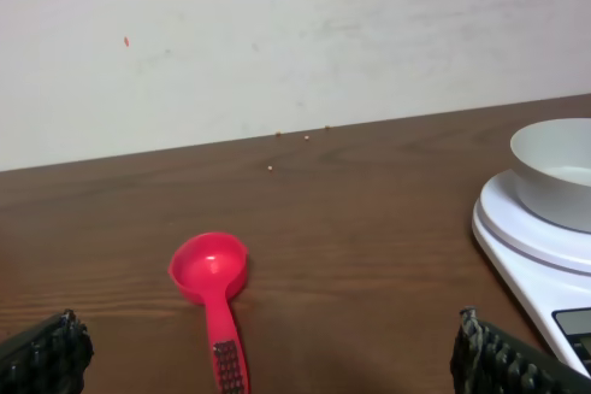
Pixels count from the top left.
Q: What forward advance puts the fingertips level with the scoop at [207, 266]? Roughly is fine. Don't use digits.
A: Two hundred twenty millimetres.
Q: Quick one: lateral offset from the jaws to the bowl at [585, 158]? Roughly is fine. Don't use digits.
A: Right: two hundred seventy-two millimetres.
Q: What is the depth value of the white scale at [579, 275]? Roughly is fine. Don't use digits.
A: Two hundred sixty-eight millimetres.
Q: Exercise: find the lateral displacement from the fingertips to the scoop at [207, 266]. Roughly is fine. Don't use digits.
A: Left: sixty millimetres.
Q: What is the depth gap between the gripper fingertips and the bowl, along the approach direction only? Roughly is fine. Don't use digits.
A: Two hundred fifty millimetres.
